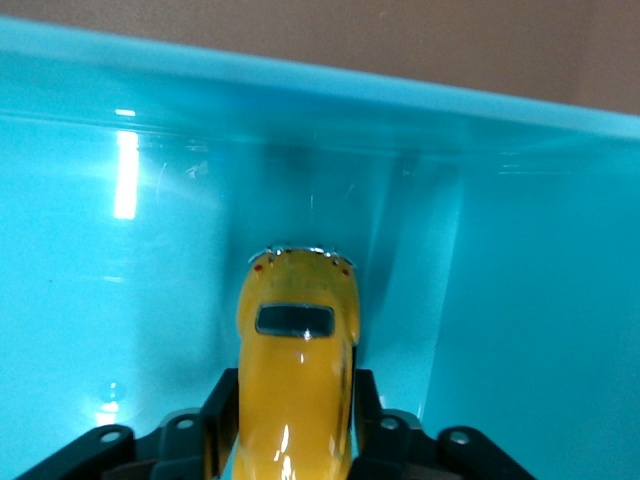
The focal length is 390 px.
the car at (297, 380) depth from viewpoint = 0.126m.
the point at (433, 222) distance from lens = 0.179m.
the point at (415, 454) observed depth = 0.107m.
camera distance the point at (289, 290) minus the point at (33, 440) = -0.026m.
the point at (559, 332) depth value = 0.135m.
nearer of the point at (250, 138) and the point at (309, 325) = The point at (309, 325).
